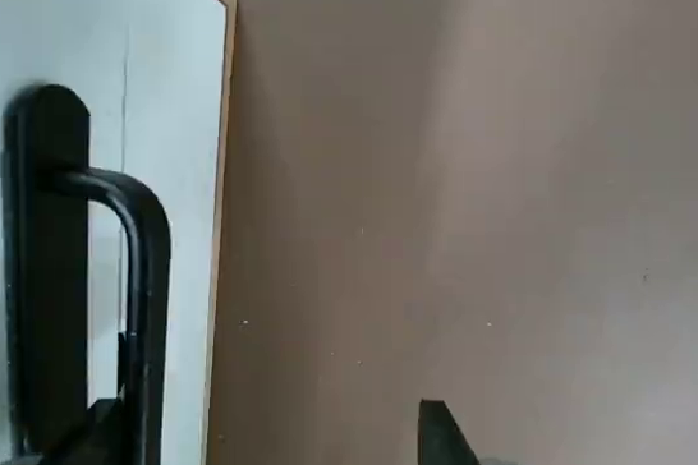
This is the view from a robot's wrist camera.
What's the depth of the shut drawer at (46, 188) in this frame (mm)? Reply in plain English. Answer: Estimated at 129 mm.
Before grasping the shut drawer at (46, 188), what lateral and vertical alignment move is needed (mm)? Reply in plain English. Answer: Adjust 58 mm to the left and 69 mm up.
